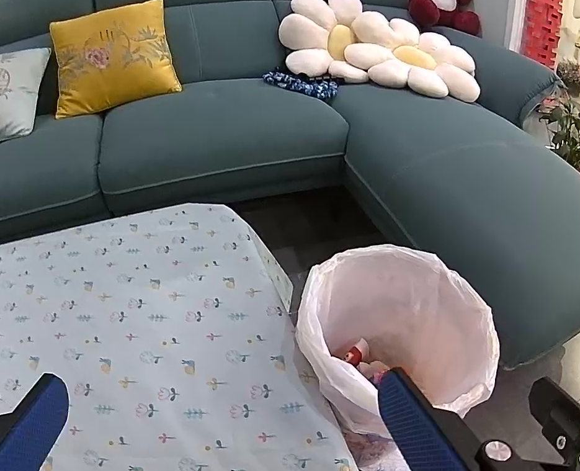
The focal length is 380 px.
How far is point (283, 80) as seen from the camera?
1224 mm

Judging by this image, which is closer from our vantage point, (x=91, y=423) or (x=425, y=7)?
(x=91, y=423)

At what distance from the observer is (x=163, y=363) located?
1.282 feet

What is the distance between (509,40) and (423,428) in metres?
1.94

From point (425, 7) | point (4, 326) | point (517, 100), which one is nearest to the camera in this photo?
point (4, 326)

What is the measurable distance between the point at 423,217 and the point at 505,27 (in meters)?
1.36

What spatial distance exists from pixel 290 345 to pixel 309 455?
13.2 centimetres

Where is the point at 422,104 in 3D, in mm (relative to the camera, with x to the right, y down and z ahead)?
(446, -425, 1151)

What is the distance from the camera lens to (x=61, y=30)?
1054mm

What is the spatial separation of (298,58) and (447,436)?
146.4 centimetres

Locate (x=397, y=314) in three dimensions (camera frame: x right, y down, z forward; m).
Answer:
(0.169, 0.118, 0.566)

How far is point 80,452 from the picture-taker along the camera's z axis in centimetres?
29.3

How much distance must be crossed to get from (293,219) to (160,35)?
31.76 inches

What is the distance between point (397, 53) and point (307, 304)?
4.269 feet

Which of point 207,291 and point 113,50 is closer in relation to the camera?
point 207,291

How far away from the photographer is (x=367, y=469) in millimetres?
512

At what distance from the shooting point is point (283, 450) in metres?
0.32

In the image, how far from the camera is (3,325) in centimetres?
39.8

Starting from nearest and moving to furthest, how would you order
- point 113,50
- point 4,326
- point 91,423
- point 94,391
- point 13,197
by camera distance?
point 91,423 < point 94,391 < point 4,326 < point 13,197 < point 113,50

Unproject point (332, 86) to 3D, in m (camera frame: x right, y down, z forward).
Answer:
(0.159, -0.509, 1.243)

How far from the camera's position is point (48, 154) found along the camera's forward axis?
0.88 meters

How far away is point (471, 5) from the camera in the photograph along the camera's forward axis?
5.041 ft

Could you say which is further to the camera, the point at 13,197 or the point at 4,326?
the point at 13,197
